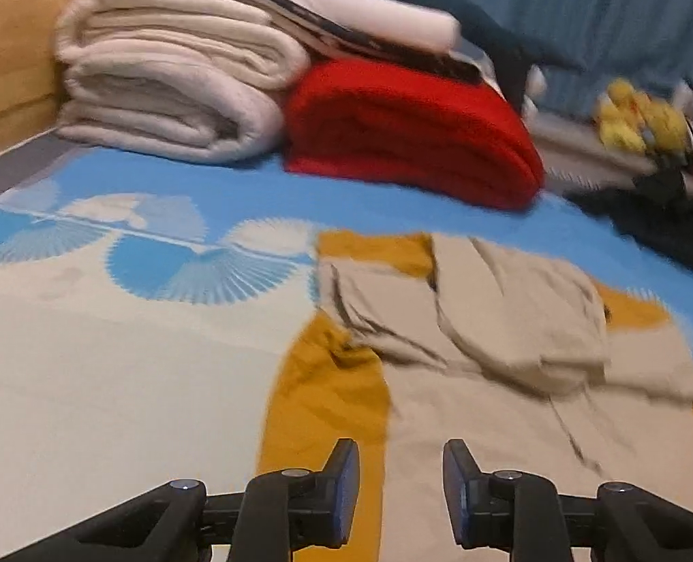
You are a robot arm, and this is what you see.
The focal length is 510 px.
Question: In this image, is the tan-and-mustard garment at (x=472, y=363) over 1000 mm away from the camera?
Answer: no

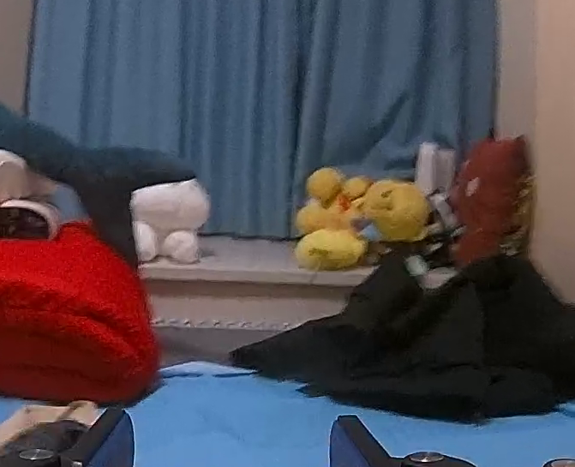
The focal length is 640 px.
Question: In this image, is the spot at (x=38, y=164) over 2000 mm away from the camera?
Answer: no

